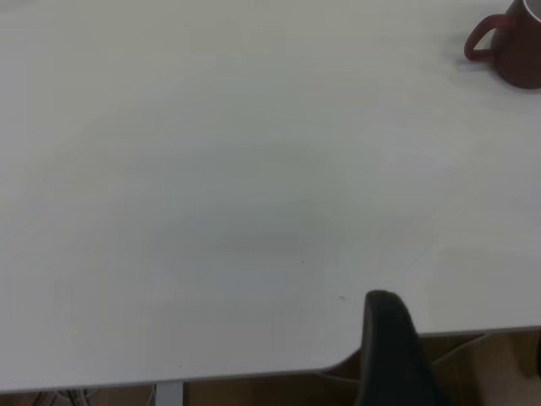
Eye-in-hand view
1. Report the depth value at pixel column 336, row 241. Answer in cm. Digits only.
46.6
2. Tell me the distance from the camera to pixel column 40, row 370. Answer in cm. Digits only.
41.8
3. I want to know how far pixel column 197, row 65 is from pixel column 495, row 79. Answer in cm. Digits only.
31.3
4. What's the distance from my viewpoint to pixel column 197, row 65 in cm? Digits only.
55.2
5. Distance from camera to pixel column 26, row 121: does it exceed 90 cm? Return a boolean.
False
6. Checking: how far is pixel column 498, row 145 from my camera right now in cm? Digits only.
51.0
